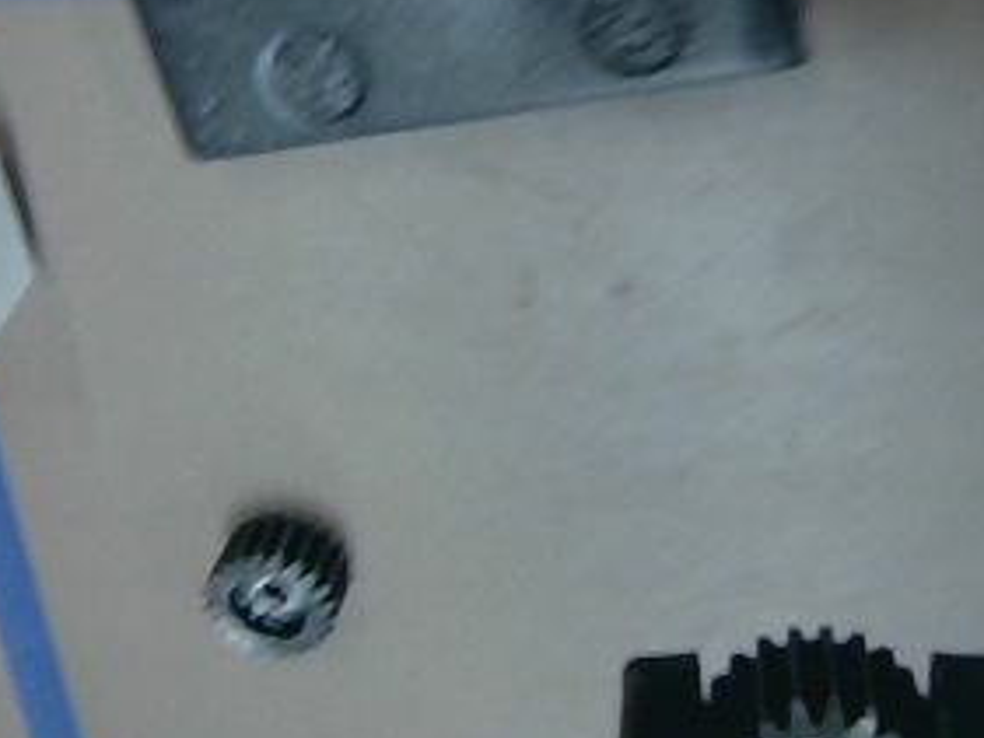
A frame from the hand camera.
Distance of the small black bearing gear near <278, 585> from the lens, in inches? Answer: It's roughly 9.9 in from the lens.
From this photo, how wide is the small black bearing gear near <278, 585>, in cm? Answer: About 2.1 cm, judging by the image.
